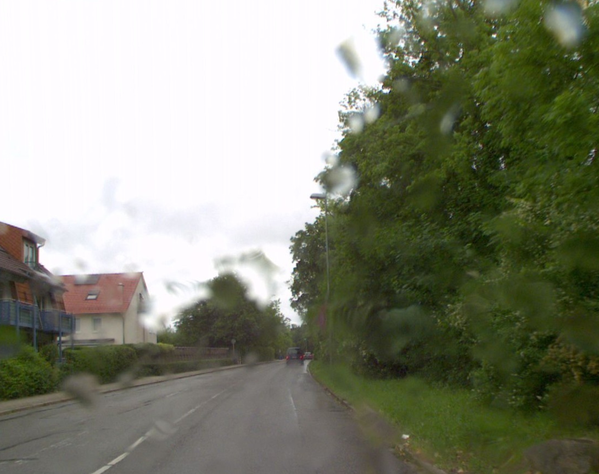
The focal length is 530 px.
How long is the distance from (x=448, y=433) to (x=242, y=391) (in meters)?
12.3

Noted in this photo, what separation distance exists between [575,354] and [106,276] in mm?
51708

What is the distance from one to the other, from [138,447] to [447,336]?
27.7ft

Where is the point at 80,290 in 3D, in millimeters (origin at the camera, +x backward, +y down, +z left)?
(-51027, 5118, 21624)

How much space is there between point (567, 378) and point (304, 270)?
4434cm

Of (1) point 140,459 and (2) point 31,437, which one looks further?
(2) point 31,437

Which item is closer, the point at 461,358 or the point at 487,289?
the point at 487,289

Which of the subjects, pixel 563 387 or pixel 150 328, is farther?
pixel 150 328

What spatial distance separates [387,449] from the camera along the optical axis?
7511mm

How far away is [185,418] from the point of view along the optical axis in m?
11.1

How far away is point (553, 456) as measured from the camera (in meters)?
5.31

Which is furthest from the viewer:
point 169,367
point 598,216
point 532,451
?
point 169,367

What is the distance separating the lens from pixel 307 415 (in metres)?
11.6

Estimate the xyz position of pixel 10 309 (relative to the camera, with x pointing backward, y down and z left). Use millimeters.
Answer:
(-23887, 3306, 13529)

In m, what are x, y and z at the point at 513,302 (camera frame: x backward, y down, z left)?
(-10.38, 1.28, -4.05)

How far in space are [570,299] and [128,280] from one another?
4945 cm

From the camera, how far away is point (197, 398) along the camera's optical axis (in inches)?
638

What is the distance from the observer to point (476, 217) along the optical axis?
51.2 feet

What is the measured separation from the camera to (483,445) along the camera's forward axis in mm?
6612

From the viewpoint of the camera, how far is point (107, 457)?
7021mm

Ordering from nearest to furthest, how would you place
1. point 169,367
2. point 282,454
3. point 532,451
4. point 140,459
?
point 532,451
point 140,459
point 282,454
point 169,367

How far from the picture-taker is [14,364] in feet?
61.3

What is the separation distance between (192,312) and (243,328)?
7.92 metres
